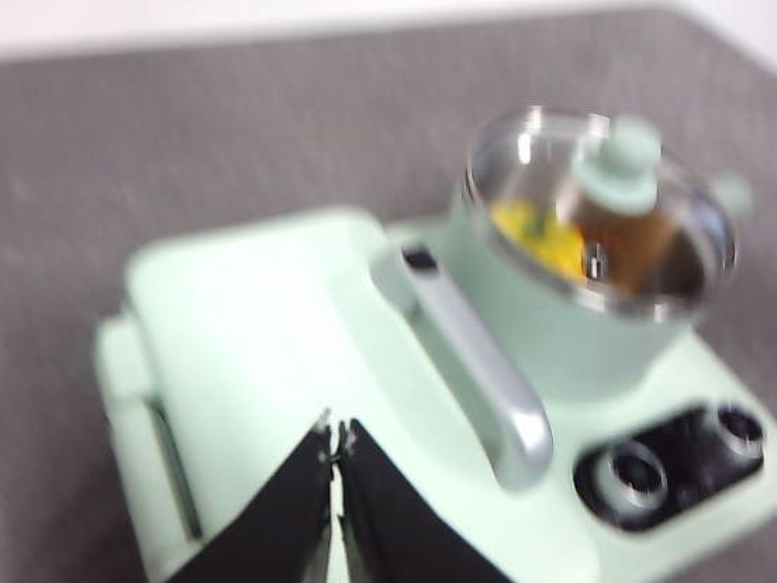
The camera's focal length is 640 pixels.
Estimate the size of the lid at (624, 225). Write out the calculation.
Real size ~ 15.3 cm
Edge pixels: (494, 122), (710, 294)
Size in pixels = sqrt((710 - 494)**2 + (294 - 122)**2) = 276 px
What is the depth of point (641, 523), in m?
0.336
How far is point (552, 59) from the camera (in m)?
0.809
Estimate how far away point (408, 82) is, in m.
0.722
